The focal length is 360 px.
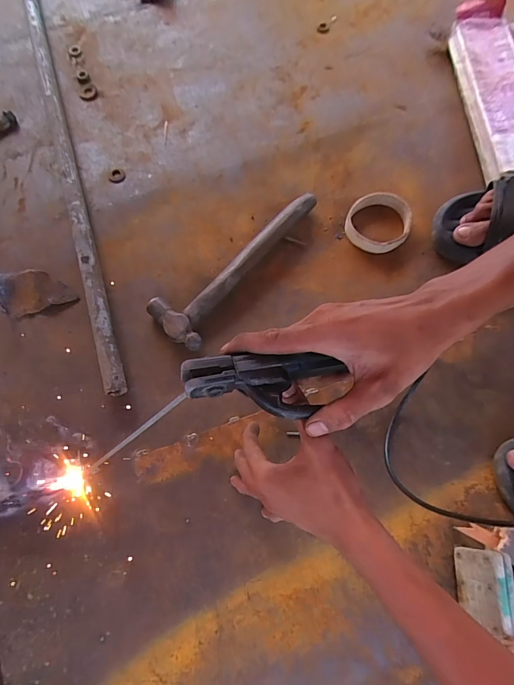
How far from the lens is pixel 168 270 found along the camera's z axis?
20.41 inches

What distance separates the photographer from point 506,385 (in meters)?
0.46

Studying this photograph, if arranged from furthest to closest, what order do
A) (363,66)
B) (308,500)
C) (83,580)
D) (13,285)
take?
(363,66) → (13,285) → (83,580) → (308,500)

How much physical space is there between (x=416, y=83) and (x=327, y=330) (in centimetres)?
60.1

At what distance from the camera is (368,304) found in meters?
0.28

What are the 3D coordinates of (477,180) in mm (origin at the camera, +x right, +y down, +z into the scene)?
(325, -232, 598)

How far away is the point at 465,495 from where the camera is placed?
405 millimetres

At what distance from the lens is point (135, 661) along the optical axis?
1.044 ft

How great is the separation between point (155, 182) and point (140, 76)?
226mm

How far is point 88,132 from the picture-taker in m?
0.61

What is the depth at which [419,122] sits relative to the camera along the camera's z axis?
627 mm

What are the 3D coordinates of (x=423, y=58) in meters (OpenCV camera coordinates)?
(0.271, -0.458, 0.685)

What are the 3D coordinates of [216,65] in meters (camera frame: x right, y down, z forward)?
(-0.072, -0.450, 0.663)

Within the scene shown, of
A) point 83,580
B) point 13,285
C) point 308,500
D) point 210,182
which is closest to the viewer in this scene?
point 308,500

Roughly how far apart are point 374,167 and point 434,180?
9.0cm

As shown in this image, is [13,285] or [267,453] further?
[13,285]

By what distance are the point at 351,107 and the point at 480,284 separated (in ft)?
1.58

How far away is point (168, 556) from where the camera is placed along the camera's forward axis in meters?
0.36

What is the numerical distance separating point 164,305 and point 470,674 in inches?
17.31

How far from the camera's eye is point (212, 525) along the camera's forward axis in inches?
14.76

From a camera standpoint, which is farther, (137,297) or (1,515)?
(137,297)

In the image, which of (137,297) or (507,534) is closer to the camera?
(507,534)

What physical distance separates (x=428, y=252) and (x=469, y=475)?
0.993 feet
